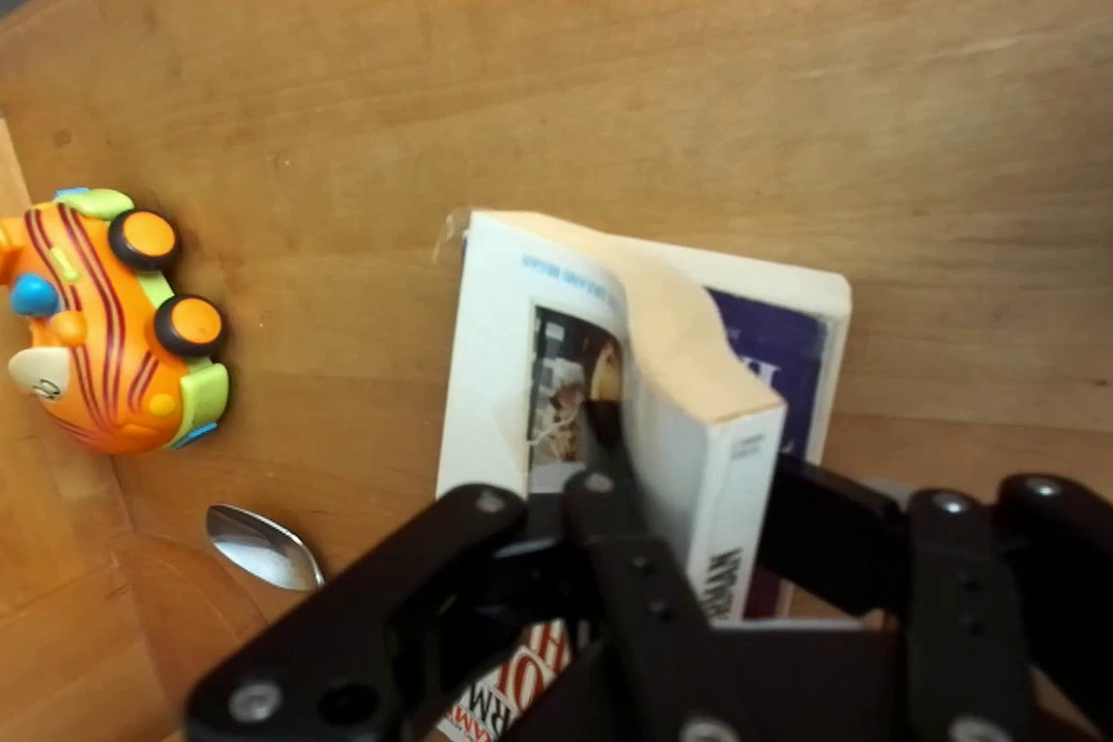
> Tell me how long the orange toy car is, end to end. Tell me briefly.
Roughly 0.116 m at its longest.
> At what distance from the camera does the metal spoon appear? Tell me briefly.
0.356 m or so.
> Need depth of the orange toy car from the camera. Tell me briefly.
0.316 m, roughly.
